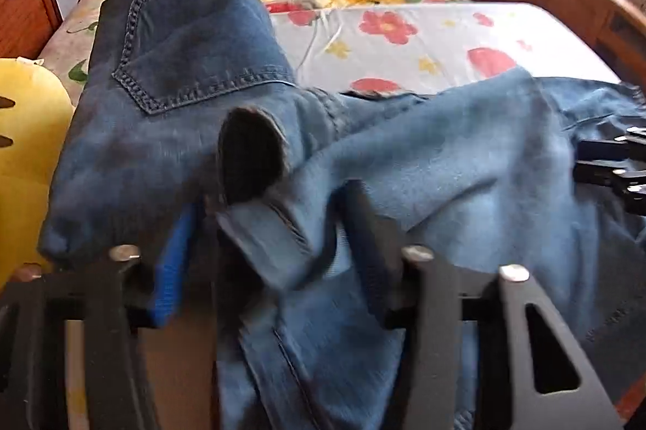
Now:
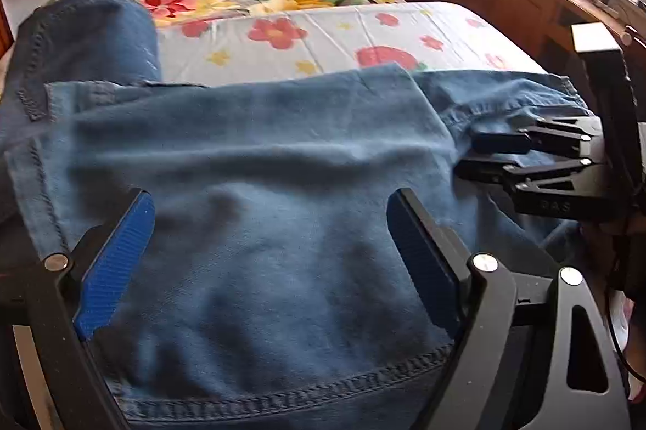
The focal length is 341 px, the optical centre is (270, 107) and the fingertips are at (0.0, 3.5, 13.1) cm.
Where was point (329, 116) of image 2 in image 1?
[496, 124]
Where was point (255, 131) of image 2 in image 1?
[458, 145]
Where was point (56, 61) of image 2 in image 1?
[165, 44]
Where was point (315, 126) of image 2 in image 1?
[490, 135]
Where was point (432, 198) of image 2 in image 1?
[558, 200]
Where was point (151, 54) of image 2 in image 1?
[277, 42]
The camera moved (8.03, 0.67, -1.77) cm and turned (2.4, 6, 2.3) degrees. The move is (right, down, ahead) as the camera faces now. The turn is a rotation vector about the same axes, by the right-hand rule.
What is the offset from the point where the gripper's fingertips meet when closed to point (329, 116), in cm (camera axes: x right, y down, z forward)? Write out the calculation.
In image 1: (496, 124)
Lens distortion: too large to triangulate
Depth by eye ≈ 21.8 cm
Right of the camera = (x - centre x) × depth / focal length = (329 - 270) × 21.8 / 341 = 3.8 cm
Down from the camera = (y - centre y) × depth / focal length = (116 - 107) × 21.8 / 341 = 0.6 cm
Offset = (right, down, depth) - fingertips = (3.8, 0.6, 21.8) - (0.0, 3.5, 13.1) = (3.8, -2.9, 8.7) cm
Between the fingers? no
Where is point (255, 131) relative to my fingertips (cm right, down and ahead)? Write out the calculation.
In image 1: (458, 145)
Lens distortion: too large to triangulate
Depth by eye ≈ 19.0 cm
Right of the camera = (x - centre x) × depth / focal length = (255 - 270) × 19.0 / 341 = -0.8 cm
Down from the camera = (y - centre y) × depth / focal length = (131 - 107) × 19.0 / 341 = 1.3 cm
Offset = (right, down, depth) - fingertips = (-0.8, 1.3, 19.0) - (0.0, 3.5, 13.1) = (-0.8, -2.2, 5.9) cm
Between the fingers? no
